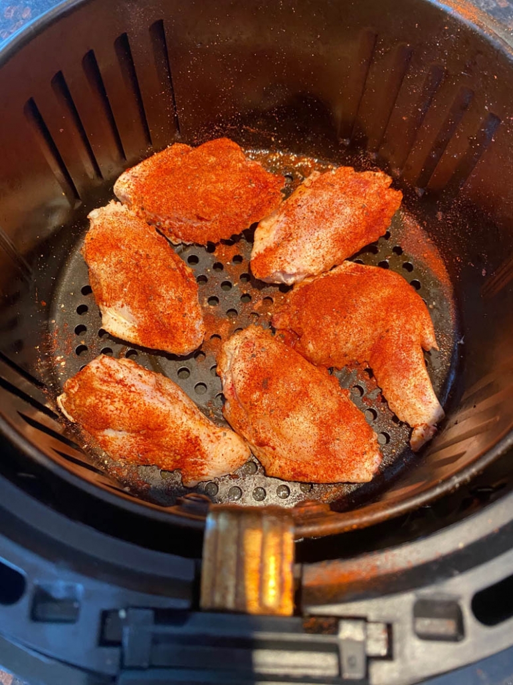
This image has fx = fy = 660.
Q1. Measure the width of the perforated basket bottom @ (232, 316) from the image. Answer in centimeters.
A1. Approx. 19.7cm

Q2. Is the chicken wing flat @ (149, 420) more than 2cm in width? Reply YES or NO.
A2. YES

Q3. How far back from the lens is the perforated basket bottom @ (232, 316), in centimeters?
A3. Approx. 32.5cm

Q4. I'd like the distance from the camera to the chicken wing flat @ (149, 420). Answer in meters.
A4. Approx. 0.287m

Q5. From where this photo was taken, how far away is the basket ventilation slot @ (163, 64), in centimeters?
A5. Approx. 30.9cm

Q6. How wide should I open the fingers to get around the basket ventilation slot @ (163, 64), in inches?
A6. Approx. 0.2in

